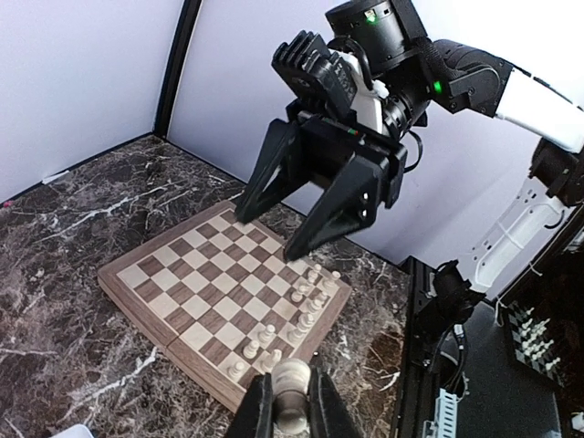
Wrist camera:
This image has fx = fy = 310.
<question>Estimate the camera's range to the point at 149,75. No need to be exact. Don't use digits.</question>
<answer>Sixty-five centimetres.</answer>
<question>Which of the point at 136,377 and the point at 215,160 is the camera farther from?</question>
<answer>The point at 215,160.</answer>
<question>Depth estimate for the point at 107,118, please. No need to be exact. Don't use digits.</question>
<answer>Fifty-nine centimetres.</answer>
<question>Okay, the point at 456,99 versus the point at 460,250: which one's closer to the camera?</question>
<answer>The point at 456,99.</answer>
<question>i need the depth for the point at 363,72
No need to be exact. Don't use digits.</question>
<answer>Seventeen centimetres.</answer>
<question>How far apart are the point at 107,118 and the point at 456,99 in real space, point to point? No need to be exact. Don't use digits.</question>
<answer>Sixty-six centimetres.</answer>
